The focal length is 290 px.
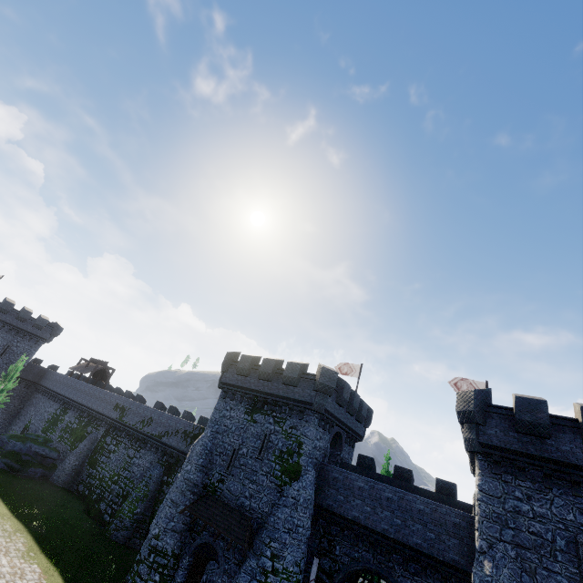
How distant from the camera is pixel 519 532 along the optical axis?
13586 mm

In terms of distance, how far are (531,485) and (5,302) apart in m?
63.0

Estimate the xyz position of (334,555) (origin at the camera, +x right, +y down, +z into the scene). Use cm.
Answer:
(279, 1702, 1881)

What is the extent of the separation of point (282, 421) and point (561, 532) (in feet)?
51.6

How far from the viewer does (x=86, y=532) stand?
24047mm

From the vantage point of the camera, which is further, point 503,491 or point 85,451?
point 85,451

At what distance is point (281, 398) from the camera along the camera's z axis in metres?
22.9

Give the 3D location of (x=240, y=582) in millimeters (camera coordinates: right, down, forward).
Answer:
(-2940, 16927, 16953)

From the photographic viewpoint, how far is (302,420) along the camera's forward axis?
21.5 m

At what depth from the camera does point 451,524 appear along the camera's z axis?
16.8 m

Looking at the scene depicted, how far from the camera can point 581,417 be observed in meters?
14.1

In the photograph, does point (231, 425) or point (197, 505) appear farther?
point (231, 425)

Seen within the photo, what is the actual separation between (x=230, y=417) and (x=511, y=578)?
1897 cm

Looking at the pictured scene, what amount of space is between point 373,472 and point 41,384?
54.6 m

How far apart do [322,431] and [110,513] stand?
2360cm

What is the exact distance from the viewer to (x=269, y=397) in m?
23.4

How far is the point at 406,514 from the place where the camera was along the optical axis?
1795cm

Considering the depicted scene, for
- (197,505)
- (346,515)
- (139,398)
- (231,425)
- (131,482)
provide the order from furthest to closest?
(139,398)
(131,482)
(231,425)
(197,505)
(346,515)

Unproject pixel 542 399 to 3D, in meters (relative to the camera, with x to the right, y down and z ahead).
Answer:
(13.10, 5.64, 15.22)

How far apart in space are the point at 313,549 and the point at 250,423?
9.13 meters

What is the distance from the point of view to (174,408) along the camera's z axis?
37531 mm

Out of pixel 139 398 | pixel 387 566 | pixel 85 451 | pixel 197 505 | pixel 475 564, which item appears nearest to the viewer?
pixel 475 564

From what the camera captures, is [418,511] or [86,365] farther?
[86,365]
